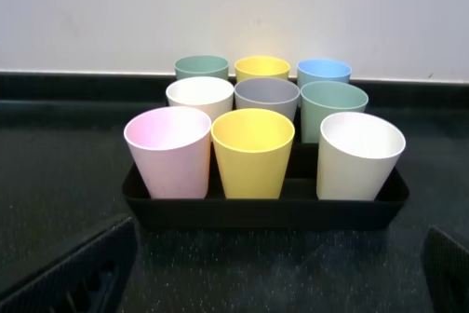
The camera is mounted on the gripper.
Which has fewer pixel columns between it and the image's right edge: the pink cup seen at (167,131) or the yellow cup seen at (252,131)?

the yellow cup

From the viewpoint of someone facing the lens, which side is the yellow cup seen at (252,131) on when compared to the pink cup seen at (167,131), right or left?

left

